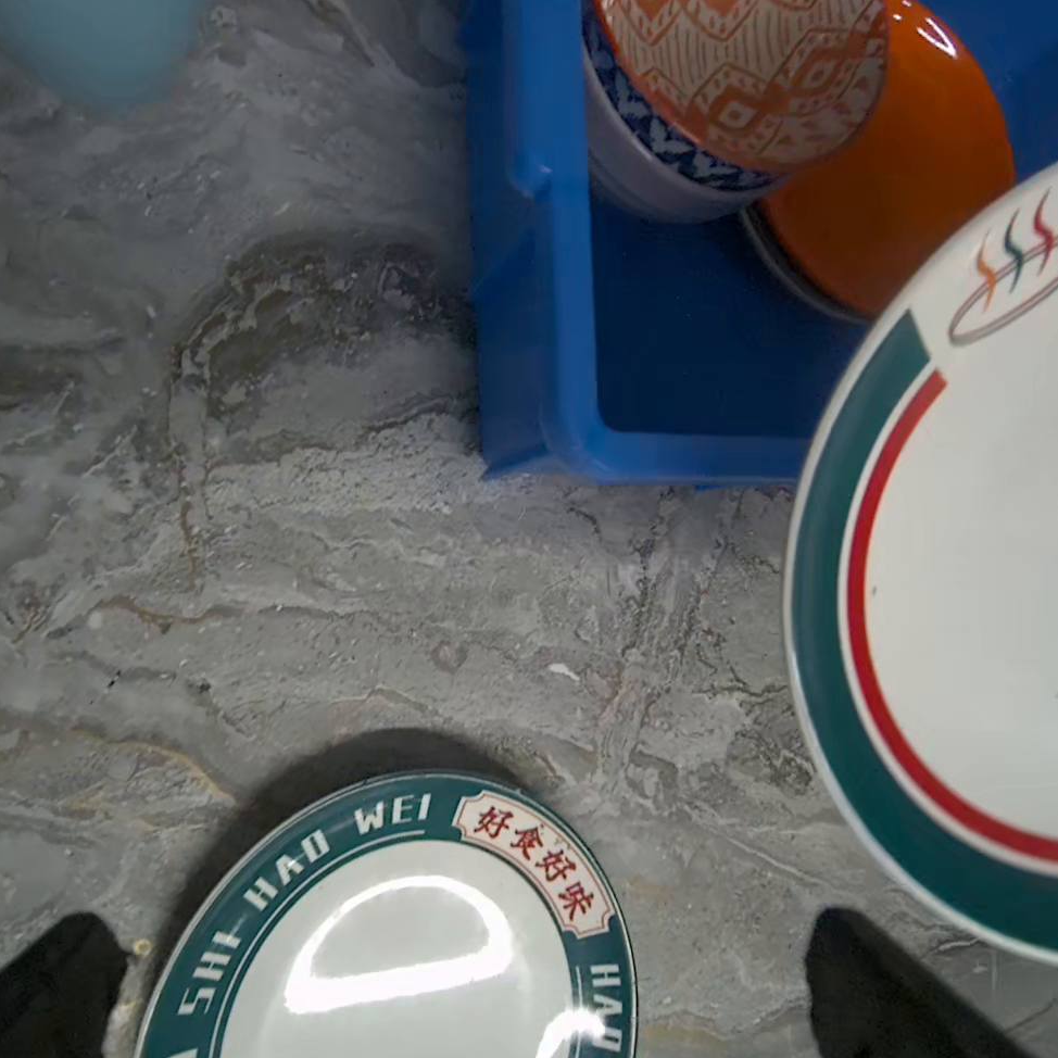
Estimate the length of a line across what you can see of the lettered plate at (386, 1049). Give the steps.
Actual size ~ 17.5 cm
Opposite edges: (150, 1003), (633, 1003)
Size in the image = 633 - 150 = 483 px
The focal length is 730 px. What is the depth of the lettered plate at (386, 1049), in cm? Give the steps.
Distance = focal length * actual size / size in the image = 730 * 17.5 / 483 = 26.4 cm
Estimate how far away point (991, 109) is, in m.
0.350
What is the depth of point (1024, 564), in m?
0.176
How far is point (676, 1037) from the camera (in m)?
0.309
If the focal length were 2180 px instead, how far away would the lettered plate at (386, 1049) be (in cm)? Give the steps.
Distance = focal length * actual size / size in the image = 2180 * 17.5 / 483 = 79.0 cm
